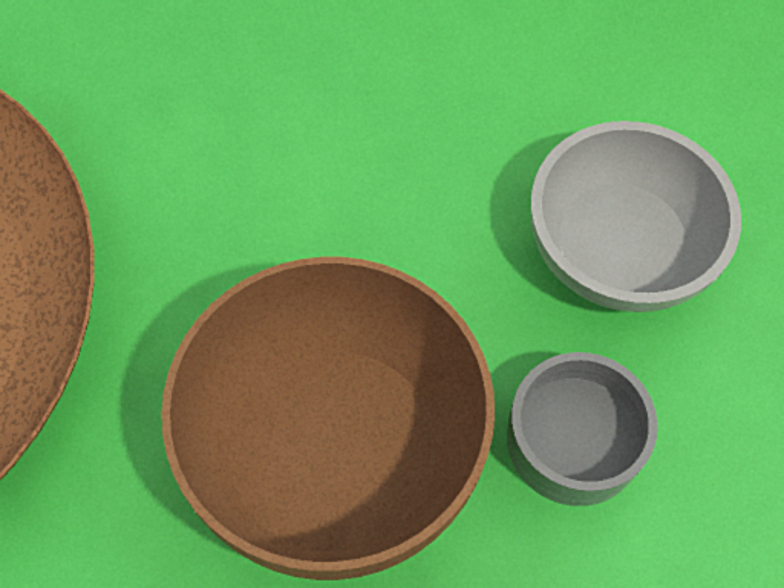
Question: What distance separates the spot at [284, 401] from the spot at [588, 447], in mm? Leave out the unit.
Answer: 116

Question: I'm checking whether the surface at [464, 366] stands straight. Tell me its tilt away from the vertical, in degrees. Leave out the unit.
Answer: 7

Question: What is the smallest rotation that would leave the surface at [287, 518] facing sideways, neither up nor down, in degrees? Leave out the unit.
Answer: 90

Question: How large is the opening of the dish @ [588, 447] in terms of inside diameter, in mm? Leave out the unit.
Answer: 46

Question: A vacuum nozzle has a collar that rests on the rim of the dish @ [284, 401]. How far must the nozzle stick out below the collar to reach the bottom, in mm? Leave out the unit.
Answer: 47

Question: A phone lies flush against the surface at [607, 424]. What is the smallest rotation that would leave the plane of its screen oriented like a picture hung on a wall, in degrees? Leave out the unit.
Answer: 90

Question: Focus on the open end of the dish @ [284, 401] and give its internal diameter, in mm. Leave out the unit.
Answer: 106

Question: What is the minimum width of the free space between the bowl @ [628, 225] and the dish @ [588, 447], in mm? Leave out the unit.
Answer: 22

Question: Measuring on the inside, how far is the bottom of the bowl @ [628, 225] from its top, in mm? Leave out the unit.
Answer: 24

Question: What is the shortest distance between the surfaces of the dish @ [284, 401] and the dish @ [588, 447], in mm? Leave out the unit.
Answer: 11

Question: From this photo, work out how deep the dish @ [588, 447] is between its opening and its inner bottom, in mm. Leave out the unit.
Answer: 17

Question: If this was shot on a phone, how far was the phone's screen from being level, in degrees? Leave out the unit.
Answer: 26

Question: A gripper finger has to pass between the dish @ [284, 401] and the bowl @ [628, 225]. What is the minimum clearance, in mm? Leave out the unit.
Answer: 51

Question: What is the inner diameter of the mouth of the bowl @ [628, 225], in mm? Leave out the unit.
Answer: 73

